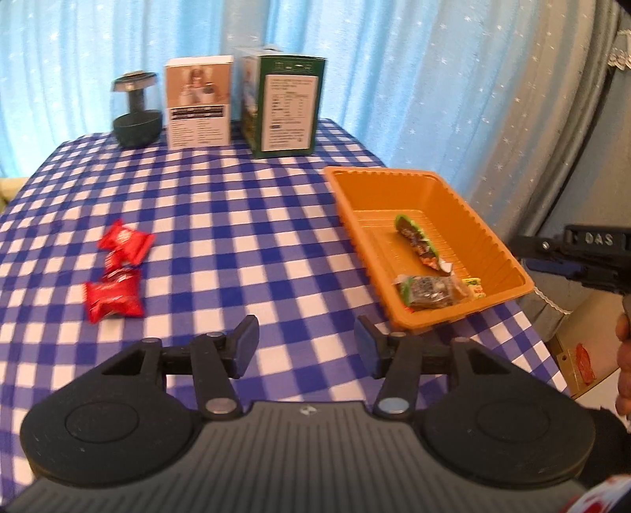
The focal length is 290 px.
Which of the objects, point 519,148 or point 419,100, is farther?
point 519,148

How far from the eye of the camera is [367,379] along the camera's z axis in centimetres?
25.9

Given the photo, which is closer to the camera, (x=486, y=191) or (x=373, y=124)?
(x=373, y=124)

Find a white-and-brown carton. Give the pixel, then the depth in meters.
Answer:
[199, 103], 0.505 meters

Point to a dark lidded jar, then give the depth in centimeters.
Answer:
(136, 109), 51.8 centimeters

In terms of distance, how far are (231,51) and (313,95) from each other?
12.40 inches

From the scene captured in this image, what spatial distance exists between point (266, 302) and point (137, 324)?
5.67 inches

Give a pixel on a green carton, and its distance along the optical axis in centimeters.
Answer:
[286, 105], 49.0 centimeters

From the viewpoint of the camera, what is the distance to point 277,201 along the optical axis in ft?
1.47

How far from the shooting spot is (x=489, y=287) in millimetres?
347

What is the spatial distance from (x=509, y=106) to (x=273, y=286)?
42.47 inches

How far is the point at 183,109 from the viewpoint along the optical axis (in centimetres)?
50.4

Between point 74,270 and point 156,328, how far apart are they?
16.0 cm

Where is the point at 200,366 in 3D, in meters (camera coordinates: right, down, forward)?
(-0.031, 0.034, 0.076)

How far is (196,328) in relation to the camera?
0.905ft

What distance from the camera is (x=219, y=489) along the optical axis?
36 mm

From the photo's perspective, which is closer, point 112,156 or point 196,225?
point 196,225

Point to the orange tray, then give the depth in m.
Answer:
(489, 253), 0.352 m

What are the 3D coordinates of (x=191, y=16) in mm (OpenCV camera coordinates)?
(-335, -677, 605)

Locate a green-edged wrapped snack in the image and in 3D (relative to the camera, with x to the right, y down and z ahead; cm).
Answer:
(416,239), at (15.0, -1.4, 38.7)

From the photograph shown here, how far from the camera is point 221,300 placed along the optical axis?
0.31 metres

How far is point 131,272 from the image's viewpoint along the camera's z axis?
303mm

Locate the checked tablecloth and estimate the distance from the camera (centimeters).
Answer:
[221, 221], 40.1 centimeters
